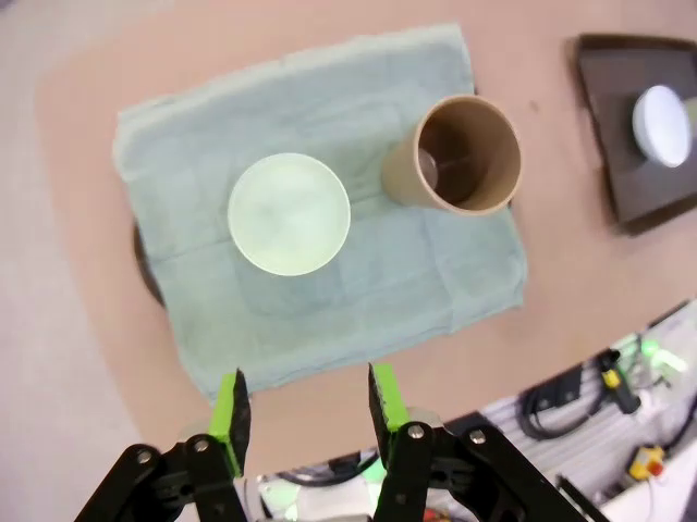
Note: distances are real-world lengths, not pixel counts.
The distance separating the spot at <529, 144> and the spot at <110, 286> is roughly 21.1 inches.
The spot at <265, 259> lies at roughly 15.2 inches from the camera.
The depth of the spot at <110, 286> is 16.3 inches.
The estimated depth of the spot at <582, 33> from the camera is 15.7 inches.
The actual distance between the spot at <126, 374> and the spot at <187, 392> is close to 3.3 inches.
